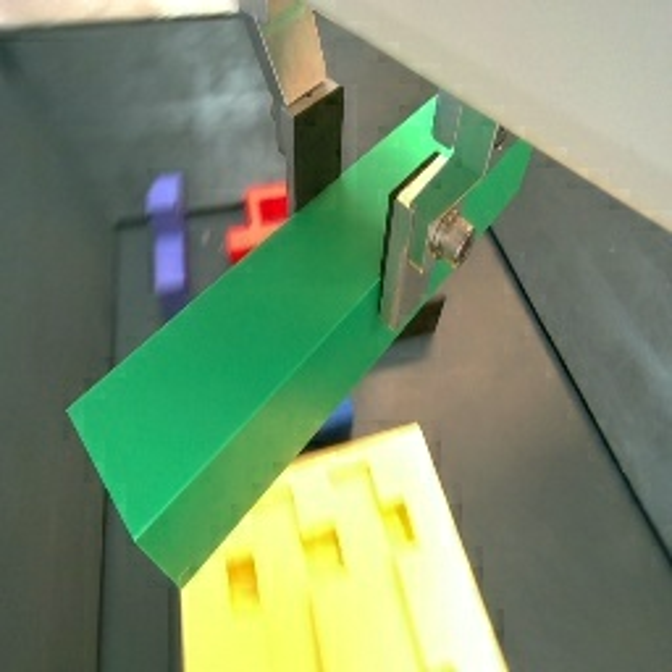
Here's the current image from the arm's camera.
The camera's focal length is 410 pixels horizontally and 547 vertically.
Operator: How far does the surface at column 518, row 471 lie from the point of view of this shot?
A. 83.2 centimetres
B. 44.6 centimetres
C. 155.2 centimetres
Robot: B. 44.6 centimetres
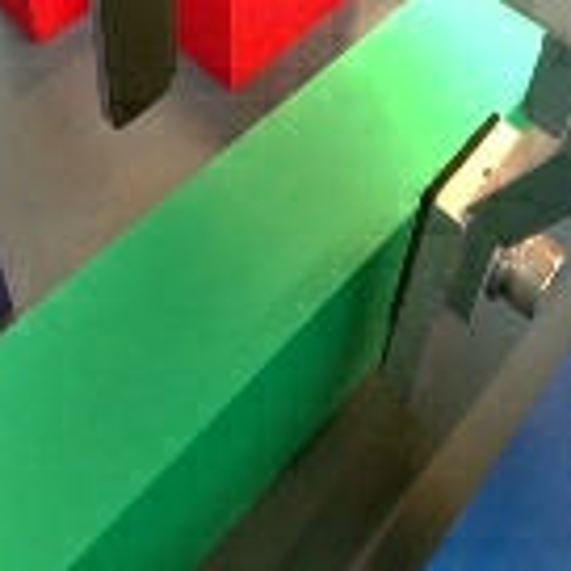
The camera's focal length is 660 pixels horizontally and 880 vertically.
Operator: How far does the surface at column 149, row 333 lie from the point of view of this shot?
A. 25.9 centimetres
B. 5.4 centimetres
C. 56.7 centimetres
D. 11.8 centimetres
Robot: D. 11.8 centimetres
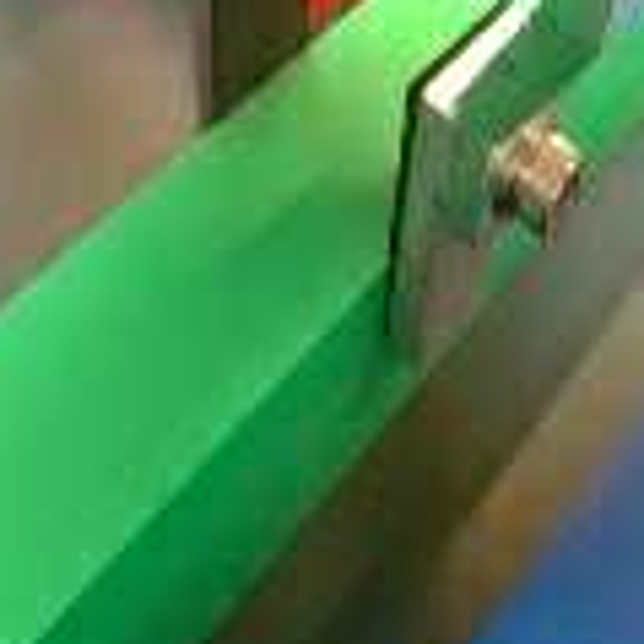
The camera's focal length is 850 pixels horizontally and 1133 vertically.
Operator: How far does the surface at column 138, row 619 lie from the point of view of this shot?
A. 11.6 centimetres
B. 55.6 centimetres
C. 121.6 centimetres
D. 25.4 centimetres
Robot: A. 11.6 centimetres
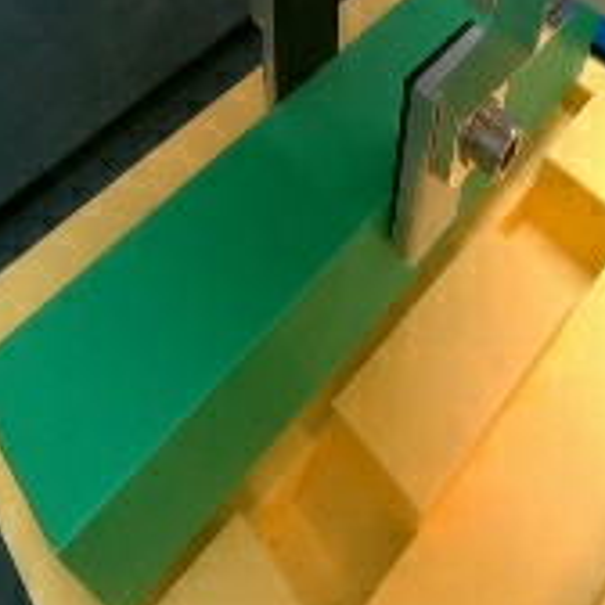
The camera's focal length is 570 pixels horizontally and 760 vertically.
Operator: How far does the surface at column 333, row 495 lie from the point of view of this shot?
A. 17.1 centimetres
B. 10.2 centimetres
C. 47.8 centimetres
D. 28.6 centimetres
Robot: A. 17.1 centimetres
